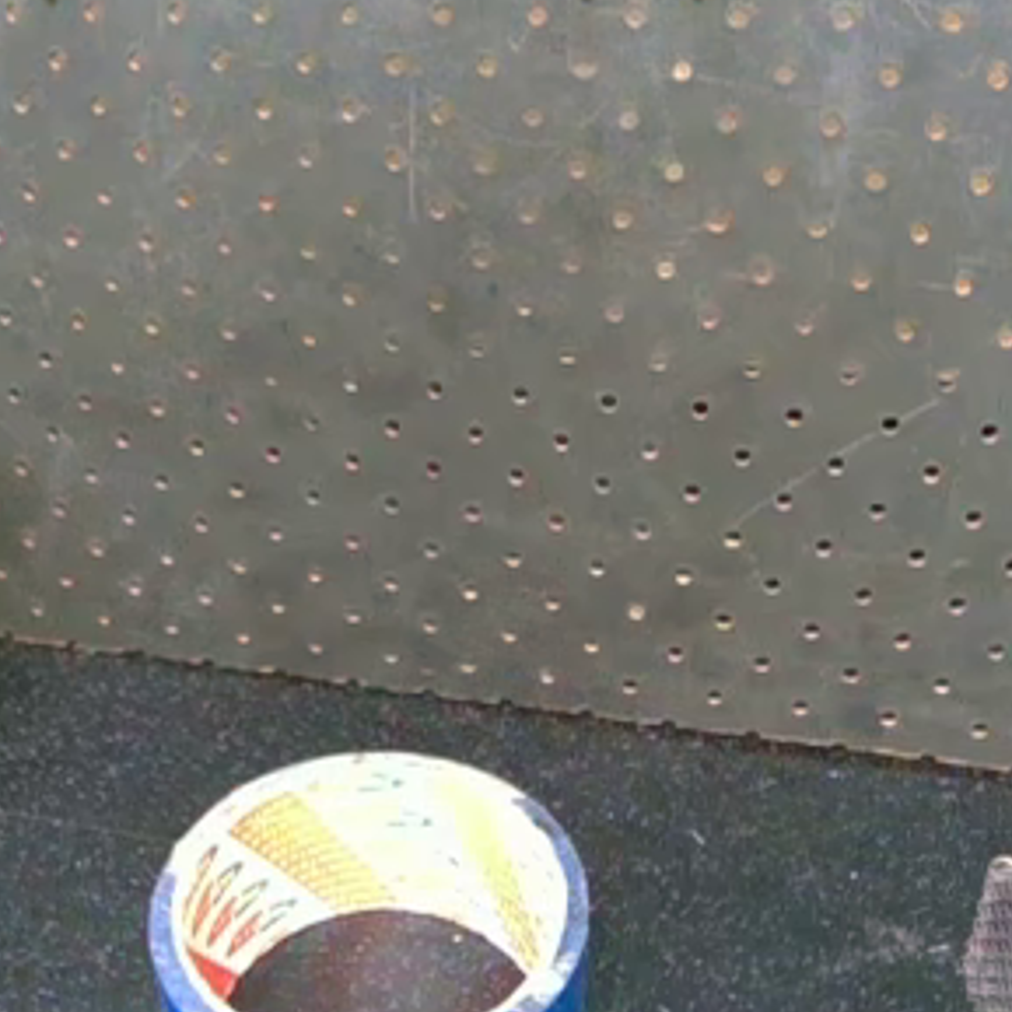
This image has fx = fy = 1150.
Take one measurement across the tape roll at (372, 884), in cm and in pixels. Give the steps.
True size ~ 8.4 cm
Edge pixels: (152, 950), (583, 950)
Size in pixels = 583 - 152 = 431 px
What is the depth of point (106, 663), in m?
0.40
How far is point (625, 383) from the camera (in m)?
0.33
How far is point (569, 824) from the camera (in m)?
0.33
